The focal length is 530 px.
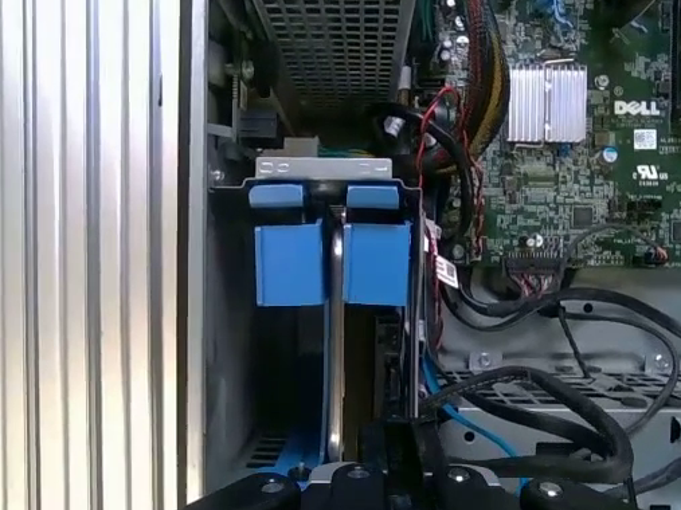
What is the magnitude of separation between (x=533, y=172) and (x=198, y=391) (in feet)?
0.75

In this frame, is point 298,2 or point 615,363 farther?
point 615,363

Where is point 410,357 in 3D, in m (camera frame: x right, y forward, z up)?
(0.024, 0.179, -0.035)

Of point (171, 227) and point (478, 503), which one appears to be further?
point (171, 227)

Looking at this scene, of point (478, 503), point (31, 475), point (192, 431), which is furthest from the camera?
point (31, 475)

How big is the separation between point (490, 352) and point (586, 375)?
54 millimetres

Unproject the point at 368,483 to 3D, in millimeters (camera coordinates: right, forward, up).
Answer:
(5, 98, -43)

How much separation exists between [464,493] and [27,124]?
349 mm

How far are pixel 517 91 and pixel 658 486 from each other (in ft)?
0.70

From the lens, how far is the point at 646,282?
0.32m

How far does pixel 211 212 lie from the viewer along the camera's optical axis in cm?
16.8

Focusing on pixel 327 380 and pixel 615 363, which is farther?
pixel 615 363

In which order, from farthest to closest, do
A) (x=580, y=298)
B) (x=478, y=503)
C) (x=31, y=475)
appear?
(x=31, y=475), (x=580, y=298), (x=478, y=503)

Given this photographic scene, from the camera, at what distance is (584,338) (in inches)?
12.36

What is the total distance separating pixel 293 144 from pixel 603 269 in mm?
204

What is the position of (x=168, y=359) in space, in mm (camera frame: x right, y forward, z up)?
(-106, 329, -65)

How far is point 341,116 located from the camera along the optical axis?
298 millimetres

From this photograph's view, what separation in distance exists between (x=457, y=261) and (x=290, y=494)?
0.735 ft

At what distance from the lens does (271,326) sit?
275 mm

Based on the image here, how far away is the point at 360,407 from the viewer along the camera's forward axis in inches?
7.08

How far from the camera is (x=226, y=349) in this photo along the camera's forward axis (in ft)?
0.65

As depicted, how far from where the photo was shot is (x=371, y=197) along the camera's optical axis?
16.9cm

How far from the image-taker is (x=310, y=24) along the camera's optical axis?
0.623 feet
